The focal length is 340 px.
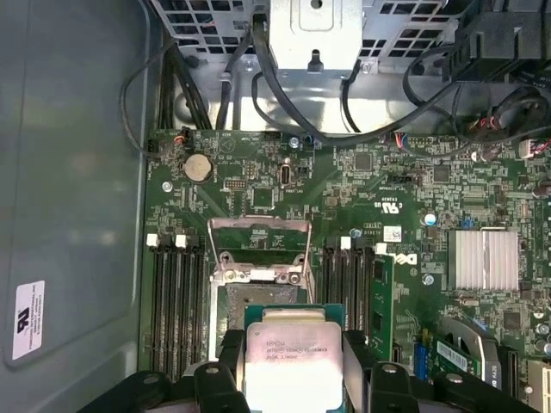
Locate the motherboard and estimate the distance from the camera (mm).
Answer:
[257,184], 255 mm

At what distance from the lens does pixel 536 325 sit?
0.799 ft

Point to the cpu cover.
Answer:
(267,223)

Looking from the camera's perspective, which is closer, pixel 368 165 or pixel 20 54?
pixel 20 54

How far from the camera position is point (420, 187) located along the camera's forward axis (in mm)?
251

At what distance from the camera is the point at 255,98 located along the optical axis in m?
0.260

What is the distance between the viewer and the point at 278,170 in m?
0.256

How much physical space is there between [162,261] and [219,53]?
166 mm

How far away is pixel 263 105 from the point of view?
27.2cm

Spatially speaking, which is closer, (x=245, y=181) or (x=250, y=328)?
(x=250, y=328)

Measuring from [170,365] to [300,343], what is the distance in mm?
140

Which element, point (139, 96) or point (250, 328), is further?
point (139, 96)

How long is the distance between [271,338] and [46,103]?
139 millimetres

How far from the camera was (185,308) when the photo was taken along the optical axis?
9.84 inches

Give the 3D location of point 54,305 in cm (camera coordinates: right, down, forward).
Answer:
(-10.3, 4.5, 16.0)

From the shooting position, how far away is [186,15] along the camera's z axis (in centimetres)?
22.0

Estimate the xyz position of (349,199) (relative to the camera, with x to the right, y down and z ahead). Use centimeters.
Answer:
(5.7, -0.8, 25.3)

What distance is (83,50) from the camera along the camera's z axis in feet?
0.560

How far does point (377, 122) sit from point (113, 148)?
0.193 metres
